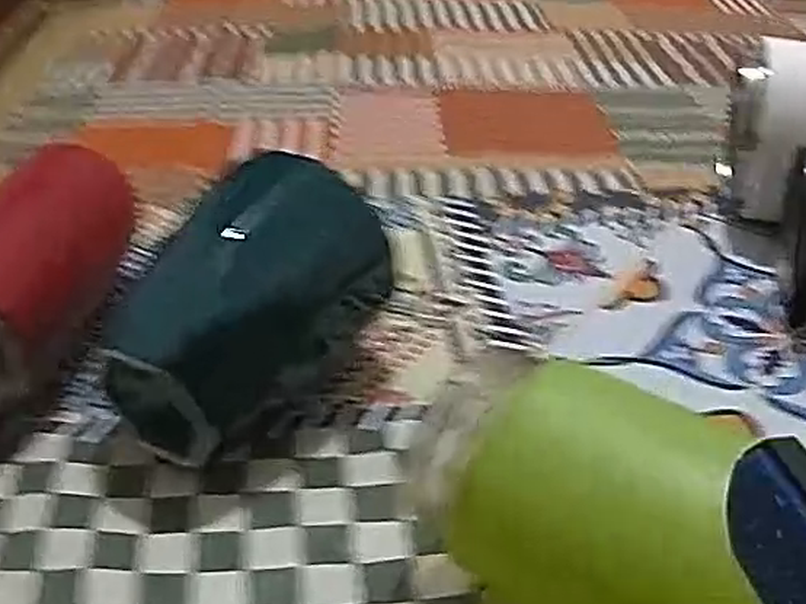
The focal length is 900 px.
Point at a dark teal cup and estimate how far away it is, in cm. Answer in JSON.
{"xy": [249, 312], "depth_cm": 24.6}
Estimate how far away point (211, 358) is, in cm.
23.8
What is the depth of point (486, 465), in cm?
19.0
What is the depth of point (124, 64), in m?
1.105
